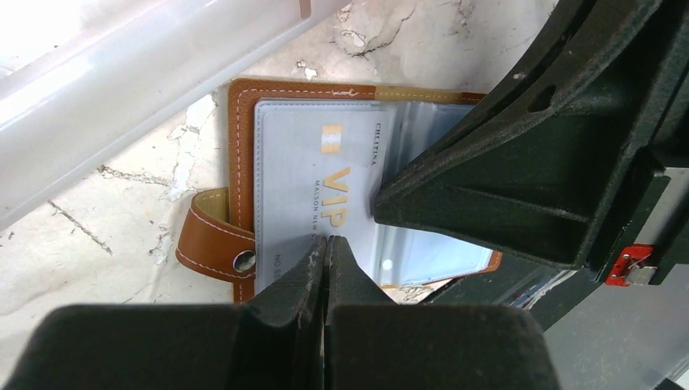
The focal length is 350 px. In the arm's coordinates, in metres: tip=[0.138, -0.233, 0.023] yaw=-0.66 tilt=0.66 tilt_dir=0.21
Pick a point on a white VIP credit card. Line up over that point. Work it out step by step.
White VIP credit card: pixel (322, 138)
Spot straight below the gripper: (318, 230)
Offset right in the picture: about -0.002 m
Offset up in the picture: about 0.044 m
Picture right, in the arm's axes = (cos(yaw), sin(yaw)) = (cos(-0.66), sin(-0.66)) = (0.790, -0.613)
Picture up, in the arm's axes = (-sin(yaw), cos(yaw)) = (0.613, 0.790)
Move = offset right * picture right + offset up * picture up = -0.002 * (0.790, -0.613) + 0.044 * (0.613, 0.790) = (0.025, 0.036) m
Target = tip + move = (0.138, -0.233) + (0.025, 0.036) = (0.163, -0.197) m
Length of the move = sqrt(0.025^2 + 0.036^2) = 0.044 m
Lined up to begin with (within 0.02 m)? 0.044 >= 0.02, so no
